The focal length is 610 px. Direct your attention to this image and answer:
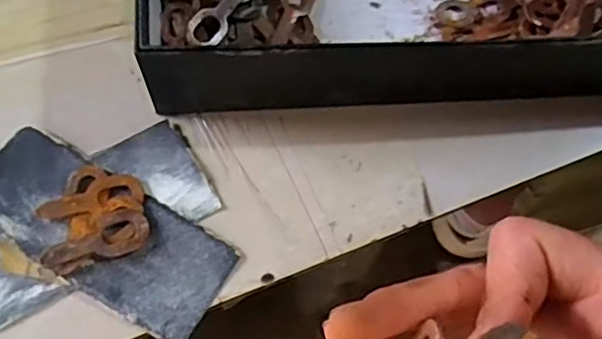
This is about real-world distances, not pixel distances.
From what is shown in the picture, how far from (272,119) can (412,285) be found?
0.17 m

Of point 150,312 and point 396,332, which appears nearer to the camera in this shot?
point 396,332

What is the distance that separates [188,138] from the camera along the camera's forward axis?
1.094 feet

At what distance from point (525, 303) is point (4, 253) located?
0.24 meters

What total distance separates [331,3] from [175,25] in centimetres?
9.4

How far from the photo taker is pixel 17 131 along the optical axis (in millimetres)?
326

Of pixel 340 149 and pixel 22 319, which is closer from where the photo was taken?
pixel 22 319

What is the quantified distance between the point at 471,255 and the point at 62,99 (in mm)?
562

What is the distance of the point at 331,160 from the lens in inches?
13.30

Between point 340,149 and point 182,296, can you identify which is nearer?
point 182,296

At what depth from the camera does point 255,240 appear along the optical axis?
317 mm

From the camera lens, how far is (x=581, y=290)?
7.46 inches

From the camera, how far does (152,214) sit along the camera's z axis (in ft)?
1.03

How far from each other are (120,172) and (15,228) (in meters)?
0.06

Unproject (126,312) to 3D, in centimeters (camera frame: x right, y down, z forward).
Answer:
(-8.5, 7.0, 29.7)

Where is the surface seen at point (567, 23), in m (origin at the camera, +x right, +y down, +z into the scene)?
(0.151, -0.082, 0.346)

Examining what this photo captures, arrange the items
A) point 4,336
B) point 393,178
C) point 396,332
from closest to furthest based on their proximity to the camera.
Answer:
point 396,332 → point 4,336 → point 393,178

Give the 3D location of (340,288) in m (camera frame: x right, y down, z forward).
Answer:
(0.048, 0.148, 0.758)

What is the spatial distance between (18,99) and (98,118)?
0.04 m

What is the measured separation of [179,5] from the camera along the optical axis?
0.34 m

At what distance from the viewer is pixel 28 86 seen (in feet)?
1.11

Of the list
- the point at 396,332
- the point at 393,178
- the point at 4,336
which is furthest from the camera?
the point at 393,178

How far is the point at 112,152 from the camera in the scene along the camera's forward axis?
0.33 meters
